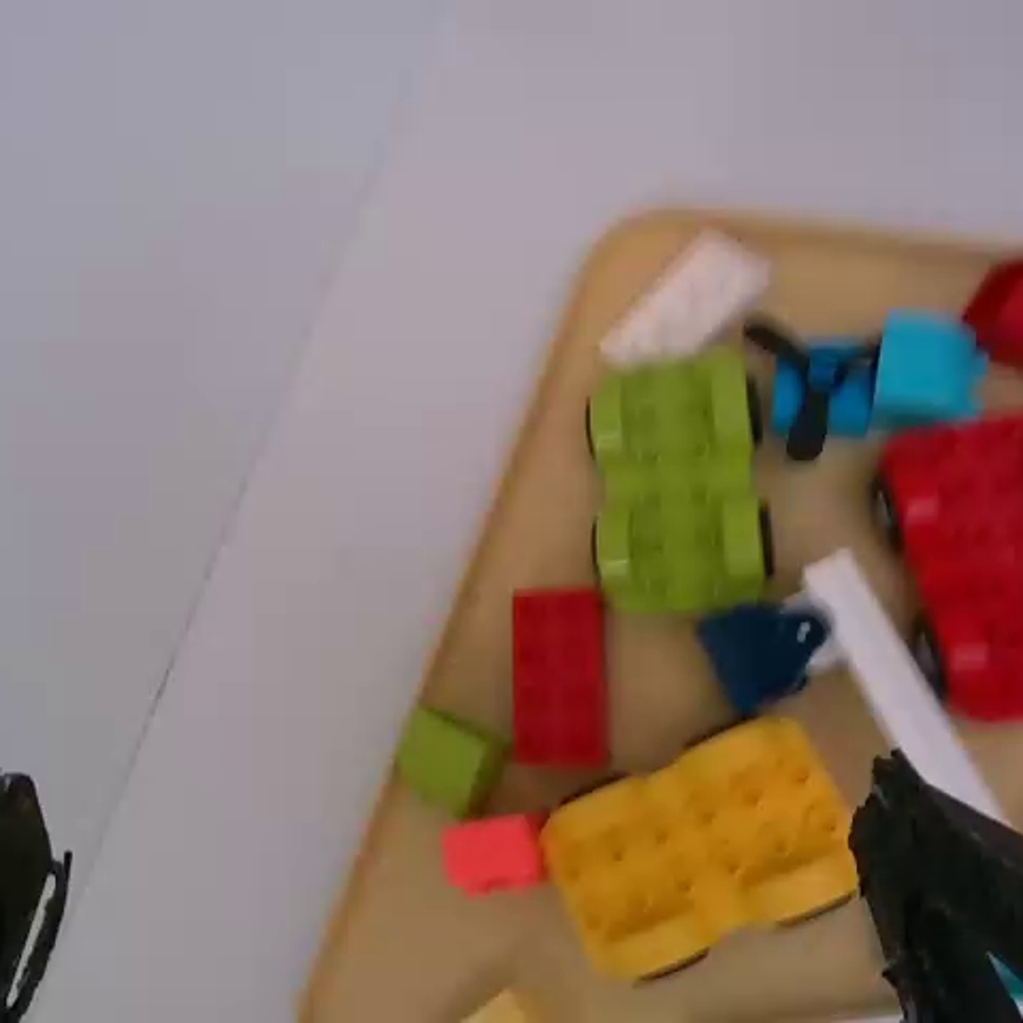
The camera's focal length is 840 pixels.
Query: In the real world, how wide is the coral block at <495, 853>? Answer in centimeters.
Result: 2.1 cm.
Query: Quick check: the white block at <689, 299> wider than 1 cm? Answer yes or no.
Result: Yes.
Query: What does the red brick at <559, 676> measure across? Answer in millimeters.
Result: 29 mm.
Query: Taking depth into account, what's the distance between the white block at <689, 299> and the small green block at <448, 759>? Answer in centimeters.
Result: 16.4 cm.
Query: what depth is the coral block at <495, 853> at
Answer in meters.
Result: 0.238 m.
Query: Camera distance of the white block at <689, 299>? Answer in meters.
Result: 0.262 m.
